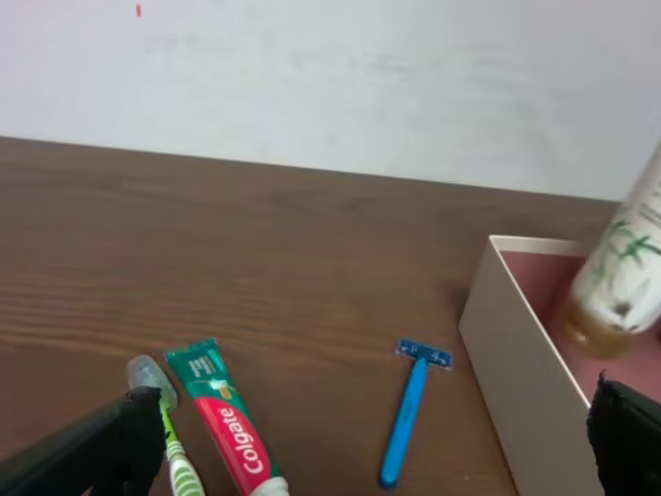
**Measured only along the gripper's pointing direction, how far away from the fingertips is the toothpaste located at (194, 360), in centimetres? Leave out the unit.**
15.8

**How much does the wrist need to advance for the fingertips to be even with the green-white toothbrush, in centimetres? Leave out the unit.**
13.0

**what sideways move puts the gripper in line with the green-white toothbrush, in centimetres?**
left: 13.0

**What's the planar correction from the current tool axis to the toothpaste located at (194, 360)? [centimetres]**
left: 11.3, down: 12.1

